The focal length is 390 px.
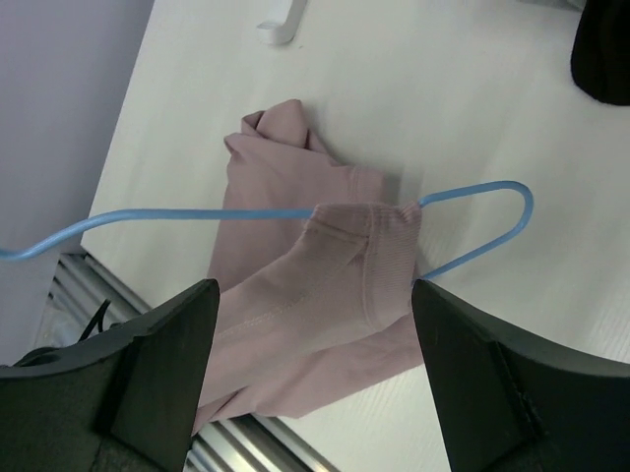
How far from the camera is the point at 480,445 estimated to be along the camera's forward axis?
0.089 metres

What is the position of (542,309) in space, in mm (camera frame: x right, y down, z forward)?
(146, 45, 249)

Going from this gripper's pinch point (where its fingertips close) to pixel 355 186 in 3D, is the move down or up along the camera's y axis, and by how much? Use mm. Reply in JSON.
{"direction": "up", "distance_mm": 65}

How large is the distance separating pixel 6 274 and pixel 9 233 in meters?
0.069

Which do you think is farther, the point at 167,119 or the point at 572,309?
the point at 167,119

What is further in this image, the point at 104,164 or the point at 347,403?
the point at 104,164

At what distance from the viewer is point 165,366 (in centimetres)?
9.9

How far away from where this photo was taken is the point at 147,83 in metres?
0.544

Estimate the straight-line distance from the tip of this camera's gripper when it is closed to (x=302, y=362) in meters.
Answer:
0.193

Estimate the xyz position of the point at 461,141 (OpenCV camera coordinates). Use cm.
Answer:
(10.7, -7.5, 29.0)

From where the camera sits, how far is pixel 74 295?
0.595 m

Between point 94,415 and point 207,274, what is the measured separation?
373mm

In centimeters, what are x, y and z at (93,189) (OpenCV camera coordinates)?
(-37.1, -8.4, 62.8)

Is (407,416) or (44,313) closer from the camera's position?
(407,416)

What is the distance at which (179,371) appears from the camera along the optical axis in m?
0.109

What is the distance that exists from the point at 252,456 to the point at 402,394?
0.569 ft

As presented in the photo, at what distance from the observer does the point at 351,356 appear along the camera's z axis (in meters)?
0.310

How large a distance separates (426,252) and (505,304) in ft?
0.217

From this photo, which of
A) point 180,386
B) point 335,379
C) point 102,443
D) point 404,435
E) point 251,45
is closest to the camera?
point 102,443

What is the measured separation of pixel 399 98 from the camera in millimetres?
323

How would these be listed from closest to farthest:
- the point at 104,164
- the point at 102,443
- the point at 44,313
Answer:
the point at 102,443 < the point at 104,164 < the point at 44,313

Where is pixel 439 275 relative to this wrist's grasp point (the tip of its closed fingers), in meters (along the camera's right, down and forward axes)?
(0.092, 0.007, 0.139)

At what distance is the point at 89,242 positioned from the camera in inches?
23.26

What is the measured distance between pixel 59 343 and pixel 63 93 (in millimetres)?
382

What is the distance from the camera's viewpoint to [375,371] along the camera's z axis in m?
0.304

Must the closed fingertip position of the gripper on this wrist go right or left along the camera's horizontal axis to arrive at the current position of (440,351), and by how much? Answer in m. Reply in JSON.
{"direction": "right", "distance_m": 0.039}

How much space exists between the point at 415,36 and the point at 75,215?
1.912ft
